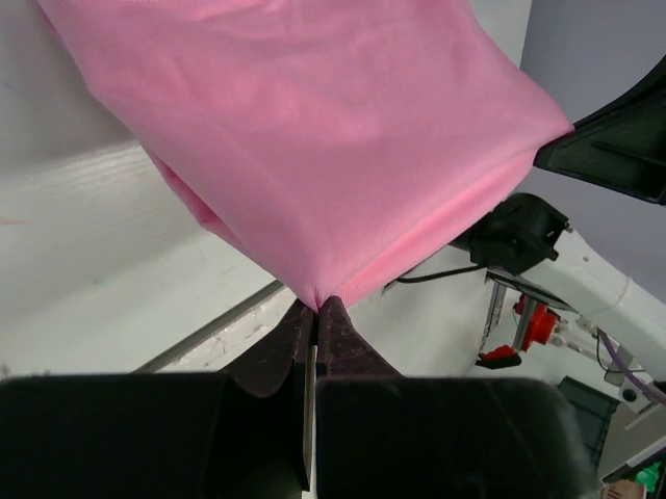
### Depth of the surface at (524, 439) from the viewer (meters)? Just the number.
0.030

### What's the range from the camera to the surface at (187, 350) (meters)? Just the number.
0.302

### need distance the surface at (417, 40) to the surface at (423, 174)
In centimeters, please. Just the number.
11.3

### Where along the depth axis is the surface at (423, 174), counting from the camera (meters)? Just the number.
0.192

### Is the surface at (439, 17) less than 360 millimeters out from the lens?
Yep

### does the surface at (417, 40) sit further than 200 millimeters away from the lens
Yep

